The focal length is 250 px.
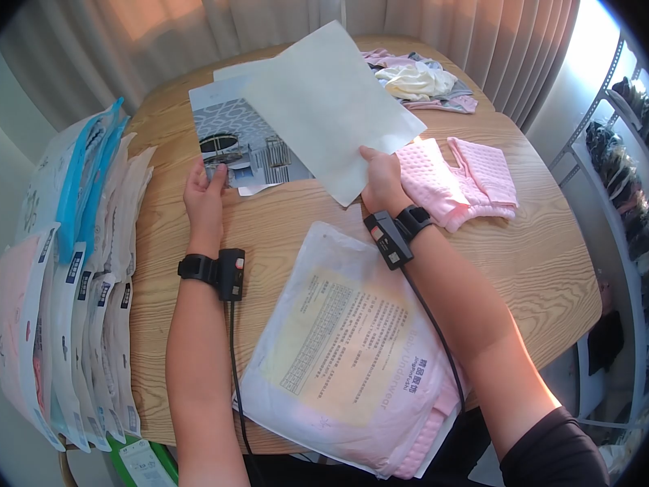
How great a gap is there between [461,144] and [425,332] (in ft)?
1.189

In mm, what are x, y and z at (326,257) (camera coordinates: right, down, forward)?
(3, 19, 341)

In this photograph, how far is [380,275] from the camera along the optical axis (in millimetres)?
327

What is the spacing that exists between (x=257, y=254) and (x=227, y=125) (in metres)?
0.205

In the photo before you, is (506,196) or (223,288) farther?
(506,196)

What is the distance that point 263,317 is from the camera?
0.328 m

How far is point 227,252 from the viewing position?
1.005 feet

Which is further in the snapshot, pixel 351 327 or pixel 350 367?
pixel 351 327

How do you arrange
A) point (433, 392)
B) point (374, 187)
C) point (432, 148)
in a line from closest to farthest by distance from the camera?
point (433, 392) → point (374, 187) → point (432, 148)

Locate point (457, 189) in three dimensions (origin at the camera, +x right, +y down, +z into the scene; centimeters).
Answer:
(21.3, -8.8, 35.4)

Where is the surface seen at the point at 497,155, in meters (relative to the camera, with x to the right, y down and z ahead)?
(0.362, -0.186, 0.406)

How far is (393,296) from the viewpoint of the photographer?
1.003 feet

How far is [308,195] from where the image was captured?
0.406m

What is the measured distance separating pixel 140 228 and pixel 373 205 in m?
0.443

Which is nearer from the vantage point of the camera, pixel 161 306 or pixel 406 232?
pixel 406 232

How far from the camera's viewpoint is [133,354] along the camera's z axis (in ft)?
1.000

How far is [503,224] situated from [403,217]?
0.227 metres

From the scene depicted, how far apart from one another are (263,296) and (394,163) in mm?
267

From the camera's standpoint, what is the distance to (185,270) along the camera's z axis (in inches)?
11.88

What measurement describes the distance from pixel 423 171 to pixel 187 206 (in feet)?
1.256

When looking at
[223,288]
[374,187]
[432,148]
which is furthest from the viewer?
[432,148]

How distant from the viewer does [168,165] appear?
0.486 metres

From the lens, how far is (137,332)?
321 millimetres
